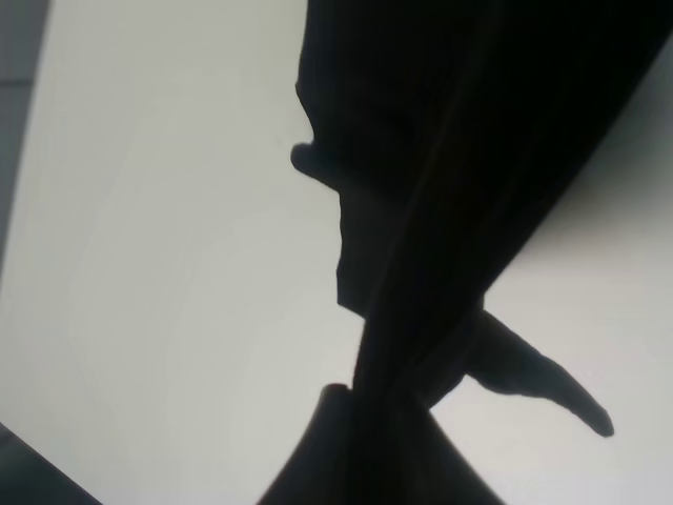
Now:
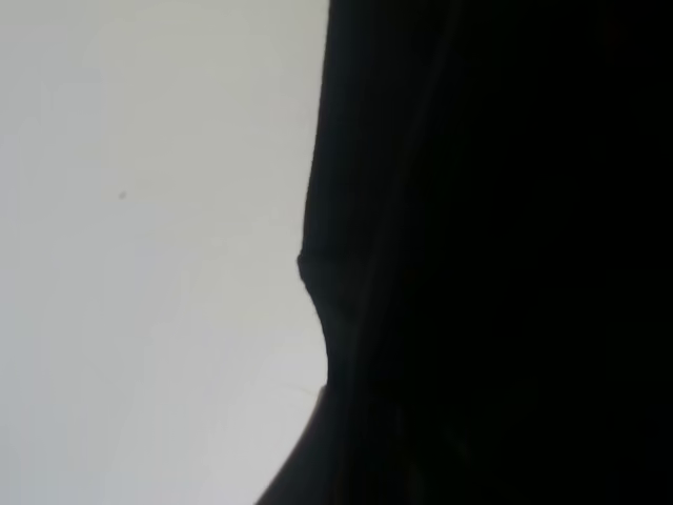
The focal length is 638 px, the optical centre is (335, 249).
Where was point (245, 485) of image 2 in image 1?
[353, 327]
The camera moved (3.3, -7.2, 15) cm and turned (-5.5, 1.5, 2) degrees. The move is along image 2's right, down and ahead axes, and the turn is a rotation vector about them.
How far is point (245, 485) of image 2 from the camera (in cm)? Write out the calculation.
Match in image 1: (353, 327)
Lens distortion: small
Without the rotation = (353, 327) rotated by (5.5, -1.5, -2) degrees = (338, 265)
Disparity in y = 265 - 485 = -220 px
Pixels from centre = 265 - 249 = 16 px
Depth = (focal length * move down - pixels from centre * move ahead) / disparity = (638 * (-7.2) - 16 * 15) / (-220) = (-4593.6 - 240) / (-220) = -4833.6 / (-220) = 22.0 cm
